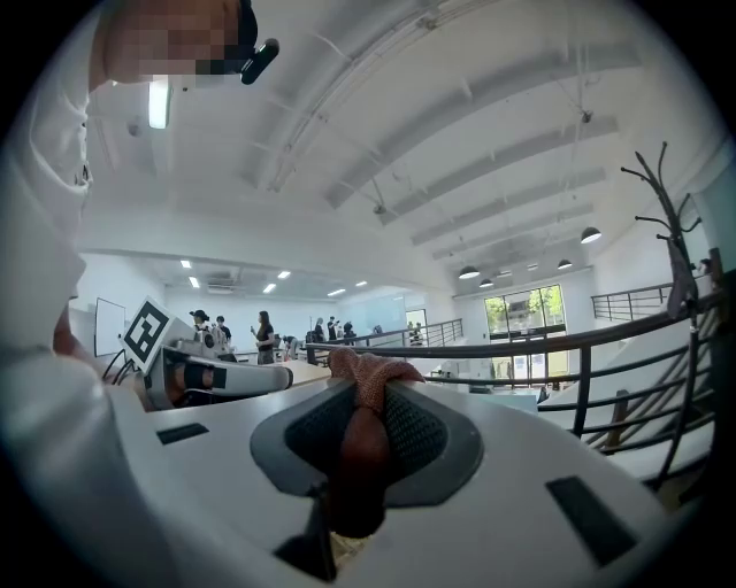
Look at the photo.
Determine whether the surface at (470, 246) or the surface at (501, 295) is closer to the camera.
surface at (470, 246)
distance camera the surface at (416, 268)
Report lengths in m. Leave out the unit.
5.23
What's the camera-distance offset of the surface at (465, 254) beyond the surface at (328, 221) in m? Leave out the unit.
2.55
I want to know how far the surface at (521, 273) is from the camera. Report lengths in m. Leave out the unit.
5.20
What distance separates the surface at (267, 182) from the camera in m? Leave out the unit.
2.13
